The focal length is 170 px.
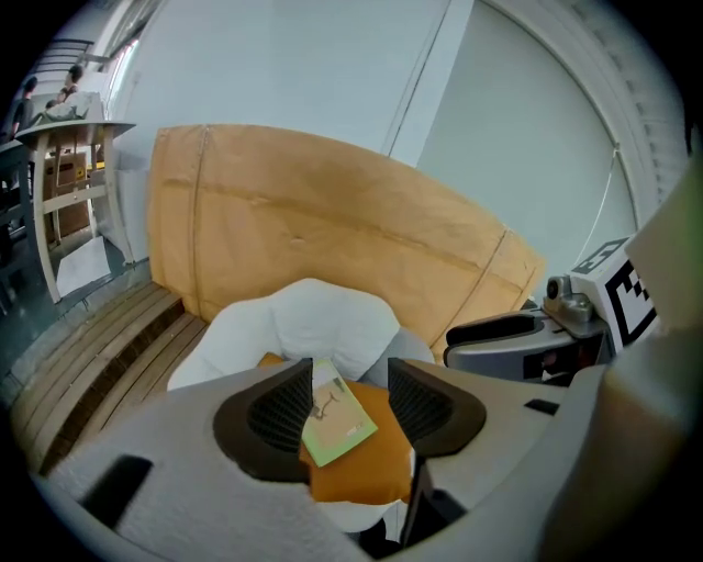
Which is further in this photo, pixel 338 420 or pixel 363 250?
pixel 363 250

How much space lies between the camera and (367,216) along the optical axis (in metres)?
0.522

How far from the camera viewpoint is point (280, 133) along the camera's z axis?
0.411m

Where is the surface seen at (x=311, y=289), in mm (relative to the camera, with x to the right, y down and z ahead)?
(-131, 37, 543)

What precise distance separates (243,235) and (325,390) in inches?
23.60

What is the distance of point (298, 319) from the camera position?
0.509m

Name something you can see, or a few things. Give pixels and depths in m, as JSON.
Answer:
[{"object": "book", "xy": [335, 423], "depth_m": 0.309}]

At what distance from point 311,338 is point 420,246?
48.7cm

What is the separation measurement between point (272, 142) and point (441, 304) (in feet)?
2.907

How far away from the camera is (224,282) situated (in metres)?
0.650

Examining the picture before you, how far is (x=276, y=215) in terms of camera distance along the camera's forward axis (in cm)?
53.2

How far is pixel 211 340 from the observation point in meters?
0.369

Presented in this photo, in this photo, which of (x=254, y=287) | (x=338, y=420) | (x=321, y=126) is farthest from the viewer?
(x=254, y=287)

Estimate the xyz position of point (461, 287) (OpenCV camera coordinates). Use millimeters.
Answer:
(465, 37, 620)

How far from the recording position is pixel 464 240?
0.533m

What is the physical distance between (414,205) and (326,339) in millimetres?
530

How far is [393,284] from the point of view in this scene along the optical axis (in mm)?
631

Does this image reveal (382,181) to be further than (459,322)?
No
